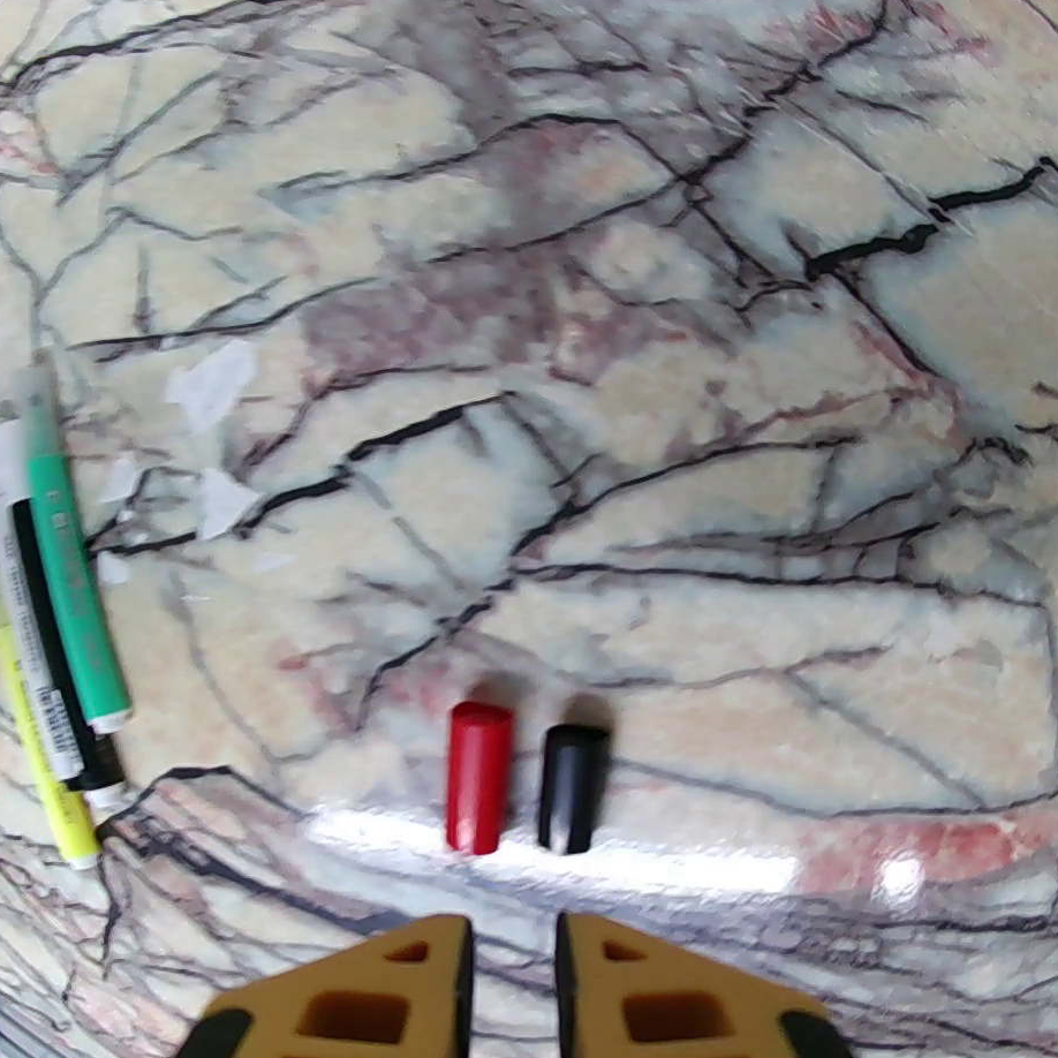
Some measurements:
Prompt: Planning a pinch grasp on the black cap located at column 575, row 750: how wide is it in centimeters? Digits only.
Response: 1.4

